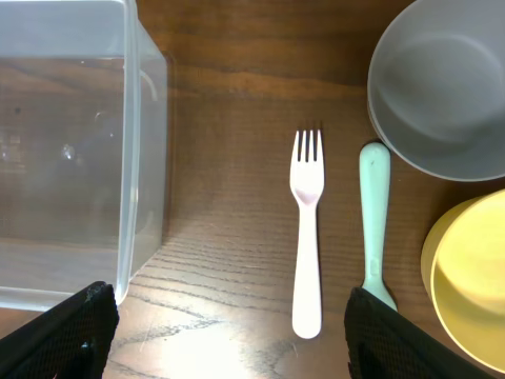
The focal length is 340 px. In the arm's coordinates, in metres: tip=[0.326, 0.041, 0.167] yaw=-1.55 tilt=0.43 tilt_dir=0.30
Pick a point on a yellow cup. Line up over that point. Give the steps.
Yellow cup: at (495, 245)
Going straight down, the gripper lands at: (255, 228)
Error right in the image: about 0.176 m
Error up in the image: about -0.010 m
Image right, in the arm's axes = (cos(yaw), sin(yaw)) = (cos(-1.55), sin(-1.55)) = (0.021, -1.000)
Image up, in the arm's axes = (-sin(yaw), cos(yaw)) = (1.000, 0.021)
Move = error right * image right + error up * image up = 0.176 * (0.021, -1.000) + (-0.010) * (1.000, 0.021) = (-0.006, -0.176) m
Goal = tip + move = (0.326, 0.041) + (-0.006, -0.176) = (0.320, -0.135) m
Distance to move = sqrt((-0.006)^2 + (-0.176)^2) = 0.176 m
Lined up already (within 0.02 m)? 0.176 >= 0.02, so no
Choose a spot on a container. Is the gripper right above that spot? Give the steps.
Container: at (29, 78)
Going straight down, the gripper lands at: (255, 228)
Error right in the image: about -0.194 m
Error up in the image: about 0.125 m
Image right, in the arm's axes = (cos(yaw), sin(yaw)) = (cos(-1.55), sin(-1.55)) = (0.021, -1.000)
Image up, in the arm's axes = (-sin(yaw), cos(yaw)) = (1.000, 0.021)
Move = error right * image right + error up * image up = -0.194 * (0.021, -1.000) + 0.125 * (1.000, 0.021) = (0.121, 0.197) m
Goal = tip + move = (0.326, 0.041) + (0.121, 0.197) = (0.447, 0.238) m
Distance to move = sqrt(0.121^2 + 0.197^2) = 0.231 m
Lined up (within 0.02 m)? 0.231 >= 0.02, so no
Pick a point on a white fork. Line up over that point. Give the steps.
White fork: at (307, 170)
Going straight down, the gripper lands at: (255, 228)
Error right in the image: about 0.040 m
Error up in the image: about 0.046 m
Image right, in the arm's axes = (cos(yaw), sin(yaw)) = (cos(-1.55), sin(-1.55)) = (0.021, -1.000)
Image up, in the arm's axes = (-sin(yaw), cos(yaw)) = (1.000, 0.021)
Move = error right * image right + error up * image up = 0.040 * (0.021, -1.000) + 0.046 * (1.000, 0.021) = (0.047, -0.039) m
Goal = tip + move = (0.326, 0.041) + (0.047, -0.039) = (0.373, 0.002) m
Distance to move = sqrt(0.047^2 + (-0.039)^2) = 0.061 m
Lined up already (within 0.02 m)? 0.061 >= 0.02, so no
